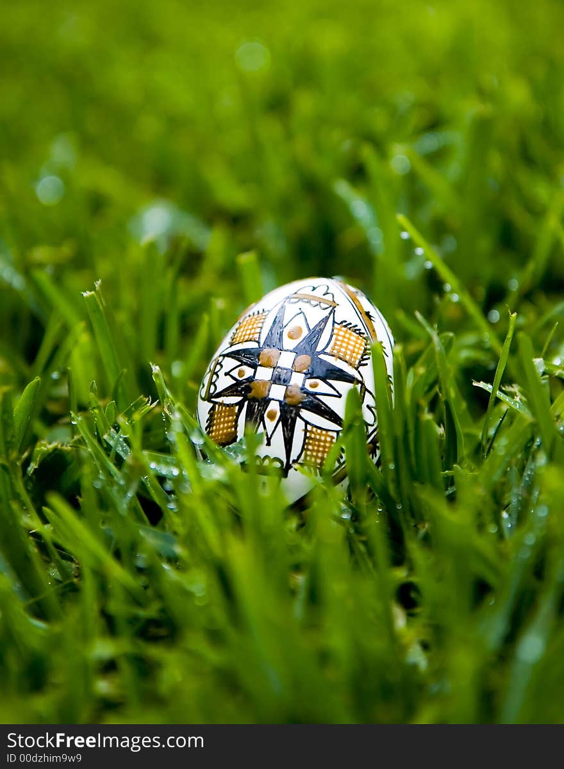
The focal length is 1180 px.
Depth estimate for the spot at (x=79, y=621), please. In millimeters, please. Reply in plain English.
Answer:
The range from the camera to the spot at (x=79, y=621) is 227 millimeters.
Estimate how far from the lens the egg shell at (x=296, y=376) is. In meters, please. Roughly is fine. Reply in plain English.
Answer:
In this image, the depth of the egg shell at (x=296, y=376) is roughly 0.25 meters.
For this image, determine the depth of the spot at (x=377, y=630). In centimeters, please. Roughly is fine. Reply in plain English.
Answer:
The spot at (x=377, y=630) appears at a camera distance of 22 centimeters.
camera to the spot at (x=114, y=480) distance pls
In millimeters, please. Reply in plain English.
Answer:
From where the picture was taken, the spot at (x=114, y=480) is about 247 millimeters away.
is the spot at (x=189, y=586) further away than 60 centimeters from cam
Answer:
no
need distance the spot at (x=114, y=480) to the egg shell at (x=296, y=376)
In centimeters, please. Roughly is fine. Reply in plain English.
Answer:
The 3D distance between the spot at (x=114, y=480) and the egg shell at (x=296, y=376) comes to 4 centimeters.
